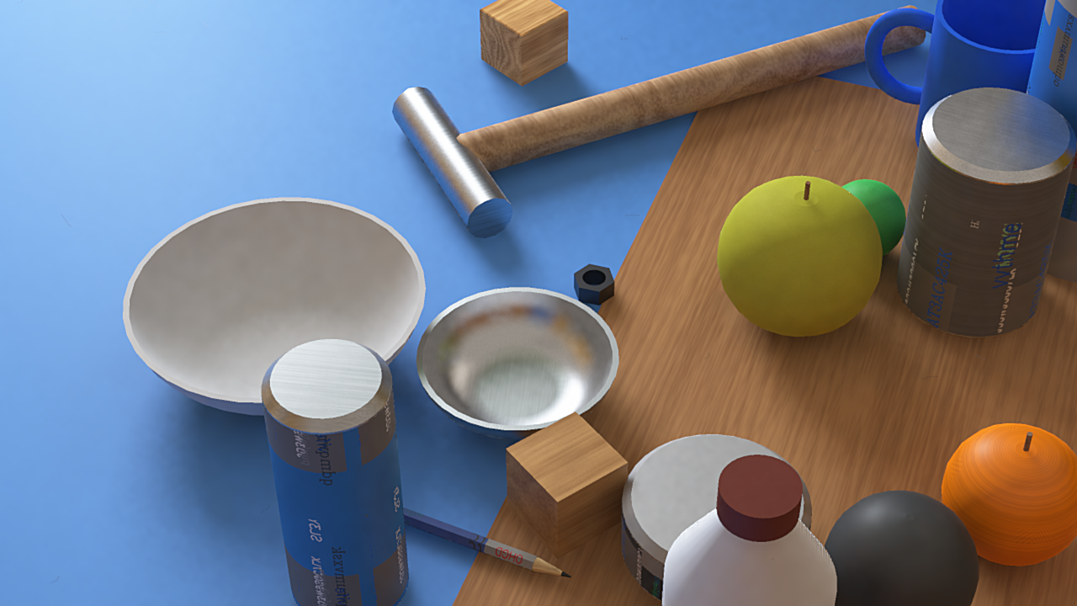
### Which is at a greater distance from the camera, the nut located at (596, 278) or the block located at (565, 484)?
the nut

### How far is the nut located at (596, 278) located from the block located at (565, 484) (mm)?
180 millimetres

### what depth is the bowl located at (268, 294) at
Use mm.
982 millimetres

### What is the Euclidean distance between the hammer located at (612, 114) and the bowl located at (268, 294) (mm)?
227 millimetres

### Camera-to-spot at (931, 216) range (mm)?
922 millimetres

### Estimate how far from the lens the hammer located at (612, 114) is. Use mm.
1067 millimetres

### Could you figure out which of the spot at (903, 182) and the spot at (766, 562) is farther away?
the spot at (903, 182)

